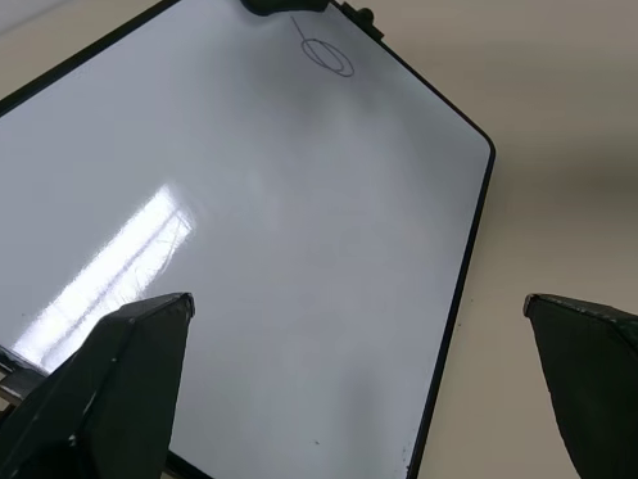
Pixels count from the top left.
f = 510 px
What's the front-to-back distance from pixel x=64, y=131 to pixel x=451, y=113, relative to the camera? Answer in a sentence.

How much farther pixel x=451, y=113 is than pixel x=64, y=131 from the camera: 15.5 cm.

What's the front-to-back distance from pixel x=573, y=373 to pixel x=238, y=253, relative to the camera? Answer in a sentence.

How much farther pixel x=238, y=253 is than pixel x=573, y=373 from the camera: 10.0 cm.

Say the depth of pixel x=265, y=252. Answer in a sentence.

From where the picture was taken, pixel x=265, y=252 is about 19.2 cm away.

